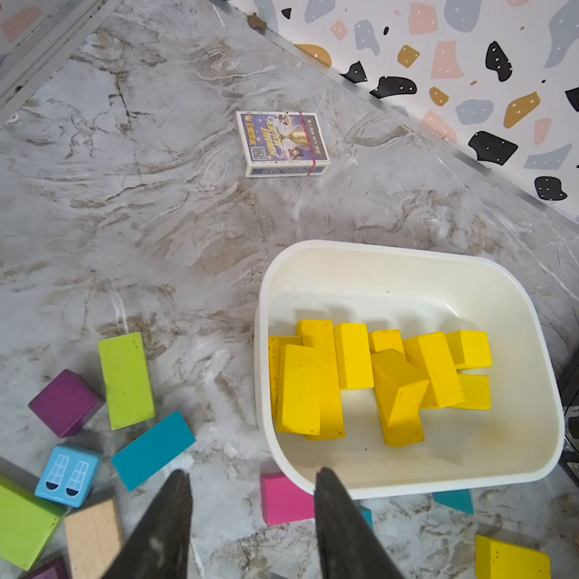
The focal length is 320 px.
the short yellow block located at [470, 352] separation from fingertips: 0.265m
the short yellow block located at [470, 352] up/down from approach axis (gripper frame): 0.077m down
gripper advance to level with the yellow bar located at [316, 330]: 0.168m
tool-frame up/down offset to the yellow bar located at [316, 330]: 0.054m down
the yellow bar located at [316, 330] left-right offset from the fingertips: 0.051m right
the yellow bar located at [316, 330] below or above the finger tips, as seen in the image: above
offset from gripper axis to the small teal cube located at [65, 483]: 0.117m left, 0.096m down
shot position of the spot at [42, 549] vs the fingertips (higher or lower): lower
